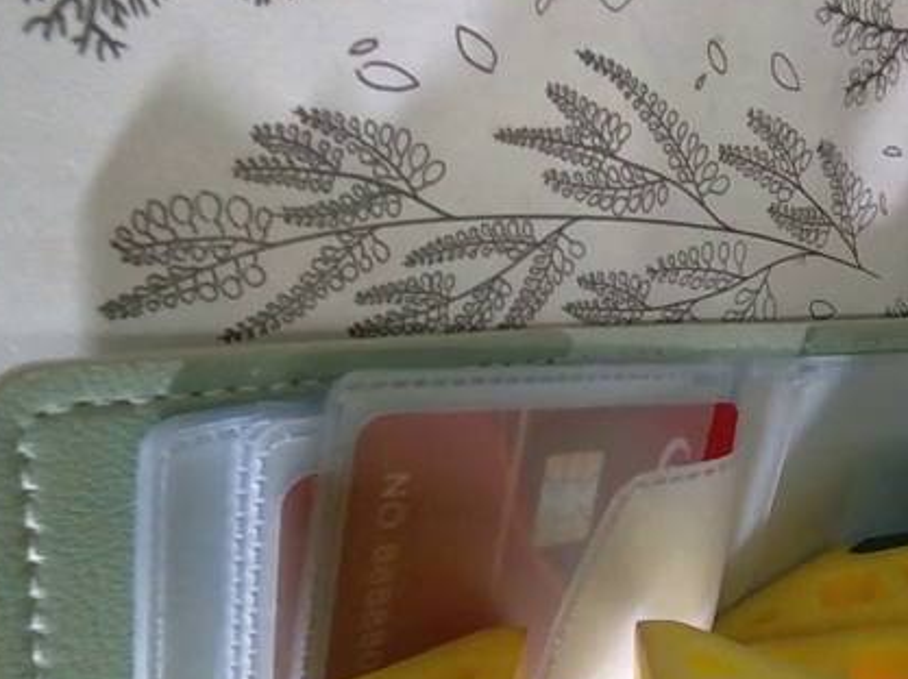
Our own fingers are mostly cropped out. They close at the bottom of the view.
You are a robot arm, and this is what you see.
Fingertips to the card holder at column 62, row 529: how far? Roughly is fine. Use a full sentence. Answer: From the end effector fingertips to the card holder at column 62, row 529 it is 5 cm.
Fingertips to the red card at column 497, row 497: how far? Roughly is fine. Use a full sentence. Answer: From the end effector fingertips to the red card at column 497, row 497 it is 2 cm.
